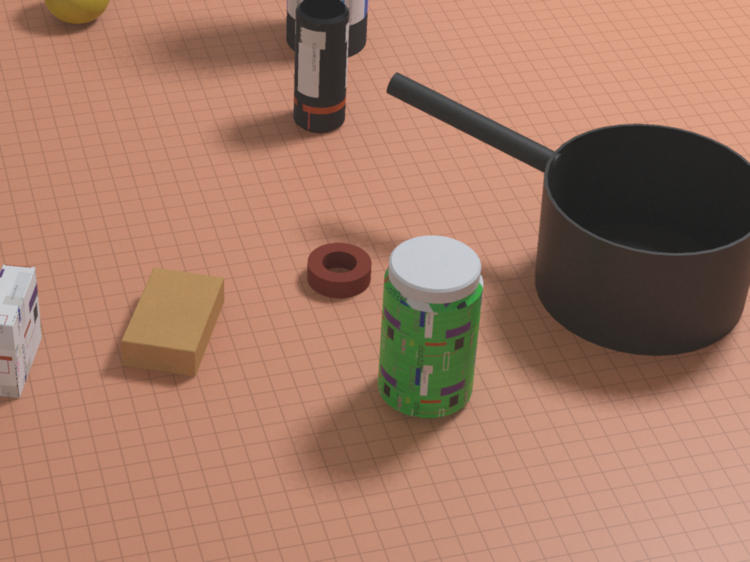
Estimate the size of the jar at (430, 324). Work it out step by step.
True size: about 15.5 cm
Edge pixels: (424, 418), (436, 235)
Apparent size = sqrt((436 - 424)^2 + (418 - 235)^2) = 183 px
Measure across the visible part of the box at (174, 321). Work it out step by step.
True size: about 6.9 cm
Edge pixels: (136, 307), (210, 335)
Apparent size = sqrt((210 - 136)^2 + (335 - 307)^2) = 79 px
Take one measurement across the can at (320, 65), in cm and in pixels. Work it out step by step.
True size: about 5.2 cm
Edge pixels: (295, 65), (347, 66)
Apparent size = sqrt((347 - 295)^2 + (66 - 65)^2) = 52 px
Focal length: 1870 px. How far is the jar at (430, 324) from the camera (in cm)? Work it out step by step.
Depth = focal length * true size / apparent size = 1870 * 15.5 / 183 = 158.4 cm
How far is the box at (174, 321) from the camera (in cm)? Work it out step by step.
Depth = focal length * true size / apparent size = 1870 * 6.9 / 79 = 163.3 cm
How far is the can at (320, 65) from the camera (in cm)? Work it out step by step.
Depth = focal length * true size / apparent size = 1870 * 5.2 / 52 = 187.0 cm
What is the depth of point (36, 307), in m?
1.603
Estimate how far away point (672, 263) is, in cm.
158.2
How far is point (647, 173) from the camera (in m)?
1.762
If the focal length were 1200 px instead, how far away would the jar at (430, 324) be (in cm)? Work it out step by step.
Depth = focal length * true size / apparent size = 1200 * 15.5 / 183 = 101.6 cm
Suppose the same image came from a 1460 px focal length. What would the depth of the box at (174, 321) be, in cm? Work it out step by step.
Depth = focal length * true size / apparent size = 1460 * 6.9 / 79 = 127.5 cm
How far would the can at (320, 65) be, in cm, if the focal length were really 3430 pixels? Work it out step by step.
Depth = focal length * true size / apparent size = 3430 * 5.2 / 52 = 343.0 cm
